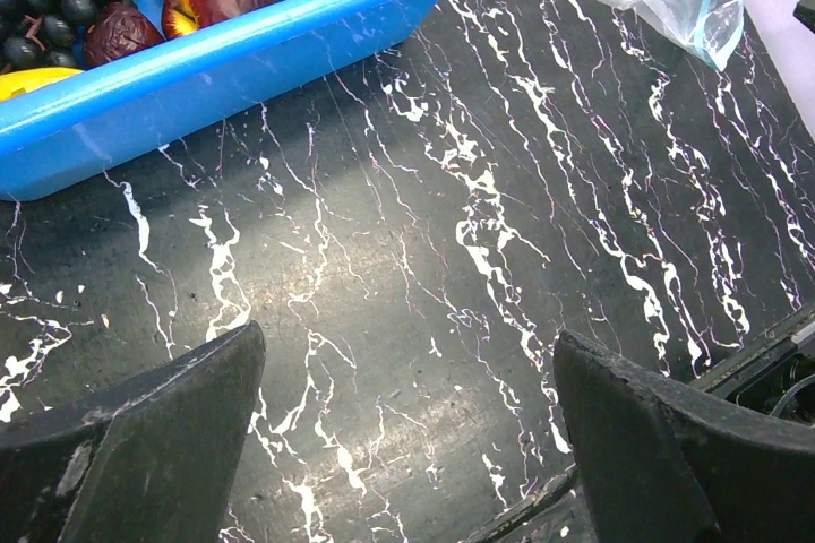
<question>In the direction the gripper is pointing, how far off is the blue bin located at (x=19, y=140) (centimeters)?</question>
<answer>Estimated 8.3 centimeters.</answer>
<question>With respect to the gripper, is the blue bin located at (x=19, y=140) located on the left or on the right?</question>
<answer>Left, judging by the image.</answer>
